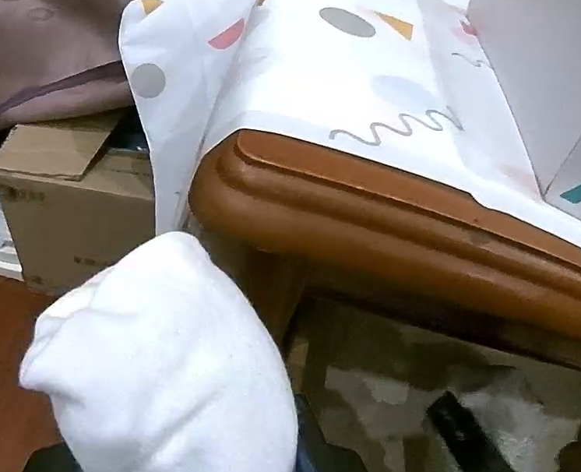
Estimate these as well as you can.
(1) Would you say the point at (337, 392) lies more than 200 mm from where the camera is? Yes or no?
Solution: yes
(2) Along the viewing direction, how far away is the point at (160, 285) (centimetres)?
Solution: 9.0
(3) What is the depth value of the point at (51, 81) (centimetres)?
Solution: 51.3
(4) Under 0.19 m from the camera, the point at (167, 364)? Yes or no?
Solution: yes
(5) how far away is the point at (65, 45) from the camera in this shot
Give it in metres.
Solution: 0.497
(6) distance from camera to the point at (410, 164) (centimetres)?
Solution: 16.1
